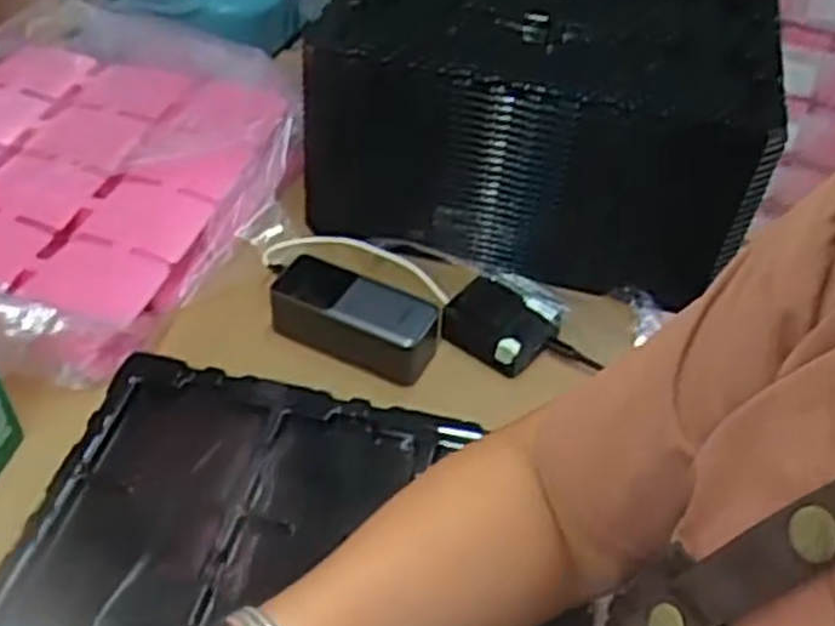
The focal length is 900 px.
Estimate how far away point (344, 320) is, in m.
0.705
